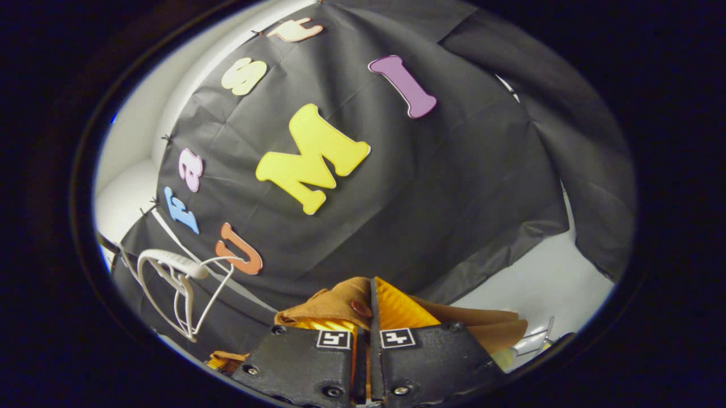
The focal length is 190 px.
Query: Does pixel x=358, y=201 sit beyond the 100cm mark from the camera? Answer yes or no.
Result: No.
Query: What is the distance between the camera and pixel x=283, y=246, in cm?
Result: It's 73.5cm away.
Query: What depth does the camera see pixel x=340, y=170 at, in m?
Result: I'd say 0.618m.
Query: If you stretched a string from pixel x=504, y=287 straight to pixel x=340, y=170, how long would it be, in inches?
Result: 43.9in
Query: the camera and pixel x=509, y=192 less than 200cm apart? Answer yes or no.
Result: Yes.
